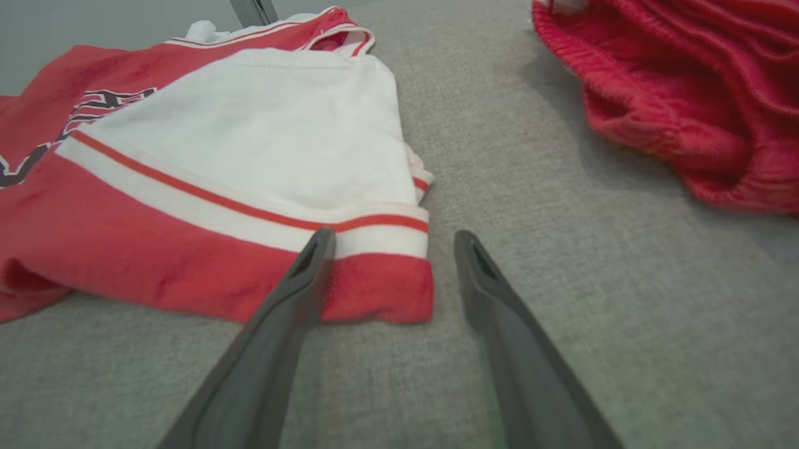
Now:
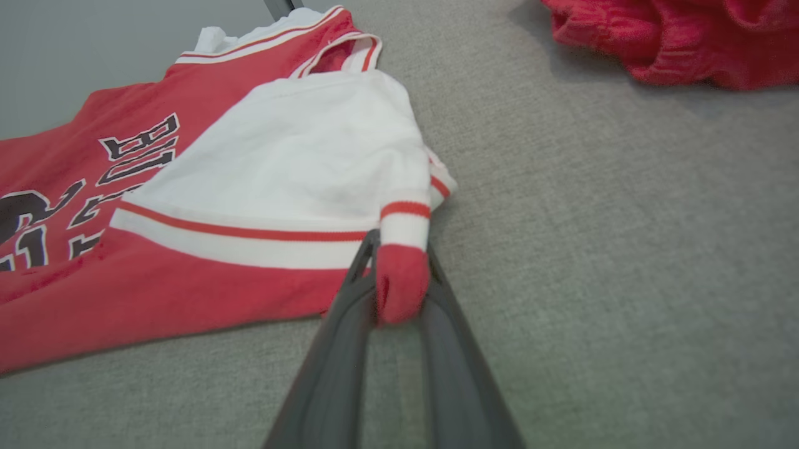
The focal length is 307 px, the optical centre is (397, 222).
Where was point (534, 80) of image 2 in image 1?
[561, 177]
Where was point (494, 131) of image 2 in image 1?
[514, 258]
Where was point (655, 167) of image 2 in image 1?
[735, 346]
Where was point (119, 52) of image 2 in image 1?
[58, 47]
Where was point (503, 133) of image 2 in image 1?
[527, 263]
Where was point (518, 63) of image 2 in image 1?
[538, 147]
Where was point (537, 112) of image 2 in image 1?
[570, 232]
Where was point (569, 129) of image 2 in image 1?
[617, 267]
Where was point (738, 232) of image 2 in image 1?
out of view
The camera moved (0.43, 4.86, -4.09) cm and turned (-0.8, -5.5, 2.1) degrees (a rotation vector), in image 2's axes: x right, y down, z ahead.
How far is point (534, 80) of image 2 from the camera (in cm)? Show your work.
Match in image 1: (561, 177)
Lens distortion: small
Without the rotation = (561, 177) rotated by (0.8, 5.5, -2.1) degrees = (600, 163)
Parallax in y = 163 - 80 = 83 px
Pixels from centre = 163 - 222 = -59 px
Depth = (focal length · move down - pixels from centre · move ahead) / parallax = (307 · 4.86 - (-59) · (-4.09)) / 83 = (1492.02 - 241.31) / 83 = 1250.71 / 83 = 15.1 cm
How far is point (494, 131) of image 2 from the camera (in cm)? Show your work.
Match in image 1: (514, 258)
Lens distortion: small
Without the rotation = (514, 258) rotated by (0.8, 5.5, -2.1) degrees = (550, 250)
Parallax in y = 250 - 131 = 119 px
Pixels from centre = 250 - 222 = 28 px
Depth = (focal length · move down - pixels from centre · move ahead) / parallax = (307 · 4.86 - 28 · (-4.09)) / 119 = (1492.02 - (-114.52)) / 119 = 1606.54 / 119 = 13.5 cm
